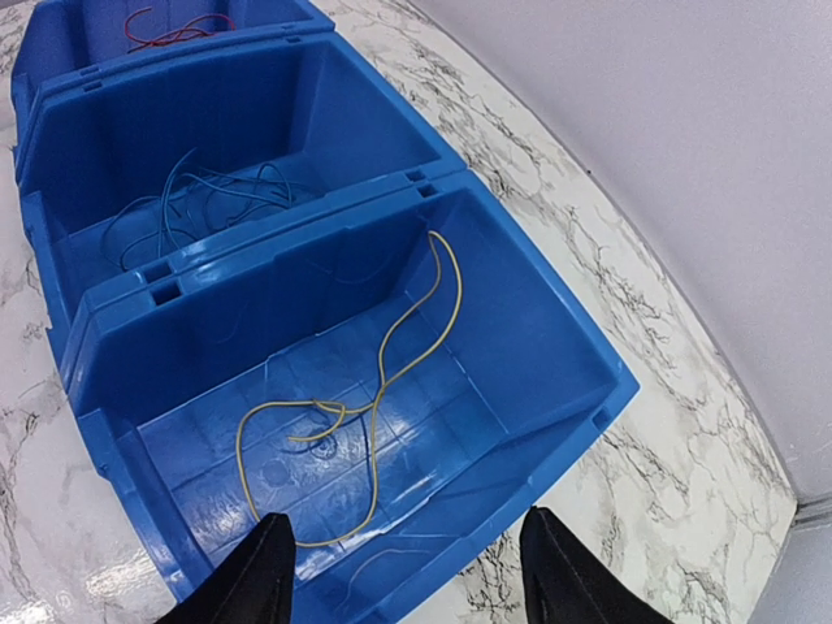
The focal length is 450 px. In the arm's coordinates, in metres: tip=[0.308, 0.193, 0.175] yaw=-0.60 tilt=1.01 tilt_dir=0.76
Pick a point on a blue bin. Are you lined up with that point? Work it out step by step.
Blue bin: at (281, 317)
Spot straight below the gripper: (315, 537)
Offset right in the picture: about -0.032 m
Offset up in the picture: about 0.110 m
Picture right, in the arm's axes = (cos(yaw), sin(yaw)) = (cos(-0.60), sin(-0.60)) = (0.825, -0.565)
Picture up, in the arm's axes = (-sin(yaw), cos(yaw)) = (0.565, 0.825)
Move = offset right * picture right + offset up * picture up = -0.032 * (0.825, -0.565) + 0.110 * (0.565, 0.825) = (0.036, 0.109) m
Goal = tip + move = (0.308, 0.193) + (0.036, 0.109) = (0.344, 0.302) m
Distance to move = sqrt(0.036^2 + 0.109^2) = 0.115 m
Lined up (within 0.02 m)? 0.115 >= 0.02, so no
